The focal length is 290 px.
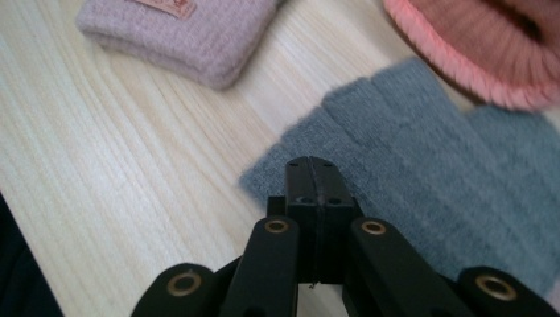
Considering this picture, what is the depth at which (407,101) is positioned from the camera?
10.3 cm

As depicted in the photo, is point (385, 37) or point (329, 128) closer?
point (329, 128)

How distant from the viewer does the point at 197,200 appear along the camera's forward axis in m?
0.119

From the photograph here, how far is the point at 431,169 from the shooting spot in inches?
3.72

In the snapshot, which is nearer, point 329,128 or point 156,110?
point 329,128

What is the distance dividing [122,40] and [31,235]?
0.090 metres

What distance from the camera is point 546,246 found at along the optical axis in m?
0.087

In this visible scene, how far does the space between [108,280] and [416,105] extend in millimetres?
134

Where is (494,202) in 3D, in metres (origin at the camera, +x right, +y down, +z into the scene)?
(0.068, 0.014, 0.091)

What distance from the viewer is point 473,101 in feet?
0.402

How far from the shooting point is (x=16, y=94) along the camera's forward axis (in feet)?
0.441

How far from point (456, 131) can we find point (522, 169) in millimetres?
23

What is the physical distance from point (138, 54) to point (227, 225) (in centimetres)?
9.0

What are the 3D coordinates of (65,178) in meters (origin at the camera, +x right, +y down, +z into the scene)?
(-0.092, 0.009, 0.123)

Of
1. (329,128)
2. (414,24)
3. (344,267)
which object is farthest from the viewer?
(414,24)

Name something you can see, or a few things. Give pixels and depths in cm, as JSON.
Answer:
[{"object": "flat grey knitted fingerless glove", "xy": [423, 172], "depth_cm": 9.5}]

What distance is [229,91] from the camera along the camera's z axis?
13.2 cm

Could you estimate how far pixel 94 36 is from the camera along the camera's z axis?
130 millimetres
